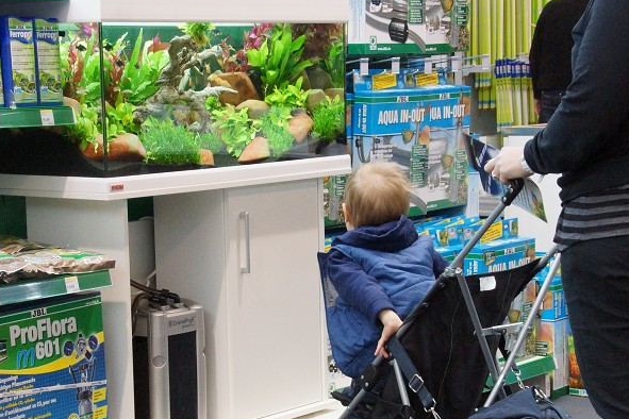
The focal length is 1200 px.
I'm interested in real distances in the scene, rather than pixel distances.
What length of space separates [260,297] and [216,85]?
2.48 feet

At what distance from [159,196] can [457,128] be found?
1.87 meters

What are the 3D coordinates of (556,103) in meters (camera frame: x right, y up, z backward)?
(1.15, 0.50, -5.73)

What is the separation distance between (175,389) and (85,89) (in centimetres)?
104

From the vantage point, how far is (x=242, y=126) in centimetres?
422

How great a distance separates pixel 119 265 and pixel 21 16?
86 cm

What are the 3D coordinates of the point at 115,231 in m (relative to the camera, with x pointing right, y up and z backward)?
(-0.63, -0.07, -3.81)

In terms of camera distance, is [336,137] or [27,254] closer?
[27,254]

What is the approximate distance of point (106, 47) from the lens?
12.3ft

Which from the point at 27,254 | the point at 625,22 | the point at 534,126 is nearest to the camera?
the point at 625,22

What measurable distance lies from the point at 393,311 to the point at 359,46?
1804mm

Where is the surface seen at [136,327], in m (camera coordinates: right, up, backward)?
(-0.60, -0.39, -4.02)

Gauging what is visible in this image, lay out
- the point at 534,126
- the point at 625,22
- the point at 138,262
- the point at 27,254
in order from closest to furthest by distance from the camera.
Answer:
the point at 625,22 → the point at 27,254 → the point at 138,262 → the point at 534,126

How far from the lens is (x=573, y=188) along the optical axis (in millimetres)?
2877

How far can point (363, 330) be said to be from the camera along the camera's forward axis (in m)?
3.69

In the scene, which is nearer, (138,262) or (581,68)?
(581,68)

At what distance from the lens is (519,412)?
3208mm

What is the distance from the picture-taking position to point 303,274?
4.39 meters

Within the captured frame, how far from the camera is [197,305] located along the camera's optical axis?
13.5 feet

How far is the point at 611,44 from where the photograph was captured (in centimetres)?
266

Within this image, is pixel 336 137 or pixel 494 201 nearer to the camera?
pixel 336 137

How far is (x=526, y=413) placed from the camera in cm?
320

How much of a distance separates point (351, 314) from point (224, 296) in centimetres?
59
